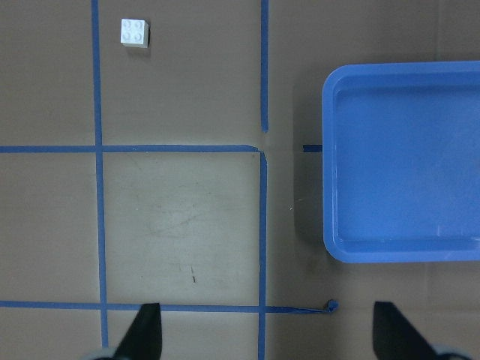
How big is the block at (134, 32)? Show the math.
Real size ≈ 3.6 cm
Edge pixels: (134, 19), (134, 46)
Size in pixels = 46 − 19 = 27 px
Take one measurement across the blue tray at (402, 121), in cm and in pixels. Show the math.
Real size ≈ 26.3 cm
Edge pixels: (401, 64), (401, 261)
Size in pixels = 261 − 64 = 197 px
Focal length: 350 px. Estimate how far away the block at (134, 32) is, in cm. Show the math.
Depth = focal length × real size ÷ size in pixels = 350 × 3.6 ÷ 27 = 46.7 cm
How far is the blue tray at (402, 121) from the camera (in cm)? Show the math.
Depth = focal length × real size ÷ size in pixels = 350 × 26.3 ÷ 197 = 46.7 cm
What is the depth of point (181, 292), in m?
0.52
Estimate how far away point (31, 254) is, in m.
0.53
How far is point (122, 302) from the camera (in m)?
0.53
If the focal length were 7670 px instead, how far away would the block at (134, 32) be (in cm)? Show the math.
Depth = focal length × real size ÷ size in pixels = 7670 × 3.6 ÷ 27 = 1022.7 cm
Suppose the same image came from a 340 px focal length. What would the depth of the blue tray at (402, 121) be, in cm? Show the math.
Depth = focal length × real size ÷ size in pixels = 340 × 26.3 ÷ 197 = 45.4 cm
